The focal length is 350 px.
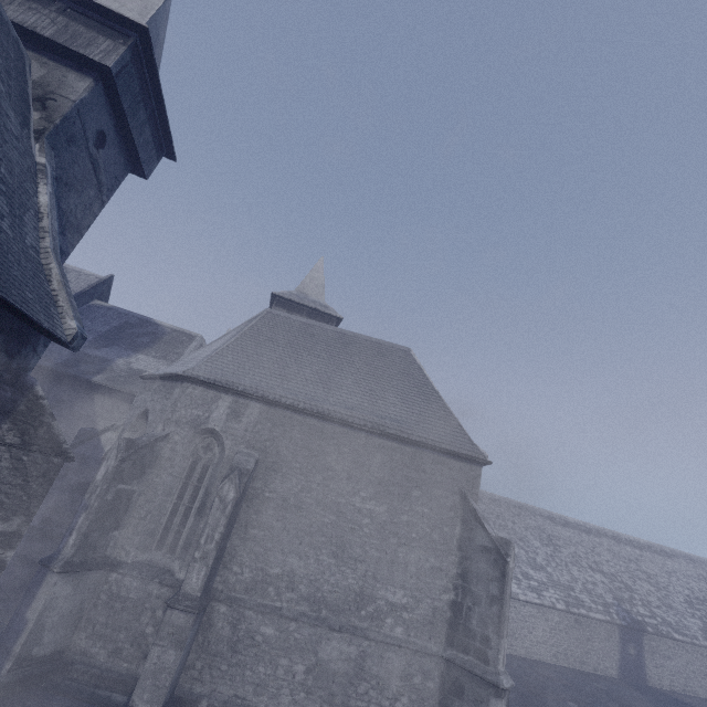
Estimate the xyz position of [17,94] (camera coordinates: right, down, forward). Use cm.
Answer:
(-746, -575, 784)

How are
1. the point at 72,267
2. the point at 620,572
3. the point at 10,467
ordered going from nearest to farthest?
1. the point at 10,467
2. the point at 72,267
3. the point at 620,572

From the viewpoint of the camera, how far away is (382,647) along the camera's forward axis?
29.9ft

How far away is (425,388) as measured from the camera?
1384 centimetres

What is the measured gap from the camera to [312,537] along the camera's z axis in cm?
1005

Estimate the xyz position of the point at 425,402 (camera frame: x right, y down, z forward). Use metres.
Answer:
(2.67, 1.82, 13.06)

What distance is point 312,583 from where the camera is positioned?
9.64 metres

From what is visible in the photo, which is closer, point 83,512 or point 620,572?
point 83,512

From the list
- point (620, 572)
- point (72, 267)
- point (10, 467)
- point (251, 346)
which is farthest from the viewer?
point (620, 572)

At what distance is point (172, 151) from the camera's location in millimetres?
12945

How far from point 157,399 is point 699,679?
36.3 meters

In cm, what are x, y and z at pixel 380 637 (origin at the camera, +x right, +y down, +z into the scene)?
(71, 745, 926)

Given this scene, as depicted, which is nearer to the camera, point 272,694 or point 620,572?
point 272,694

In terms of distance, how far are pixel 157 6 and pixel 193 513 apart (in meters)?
16.6

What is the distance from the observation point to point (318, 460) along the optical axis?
10.8 m

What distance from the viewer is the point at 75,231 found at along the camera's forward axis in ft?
34.4

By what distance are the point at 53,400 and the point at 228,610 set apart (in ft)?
37.6

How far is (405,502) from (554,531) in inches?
990

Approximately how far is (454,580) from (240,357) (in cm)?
978

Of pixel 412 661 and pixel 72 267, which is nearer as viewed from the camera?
pixel 412 661

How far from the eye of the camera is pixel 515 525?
27.3 metres

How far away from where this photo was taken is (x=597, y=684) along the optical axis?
19.1 m

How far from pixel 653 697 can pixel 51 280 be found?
33160mm
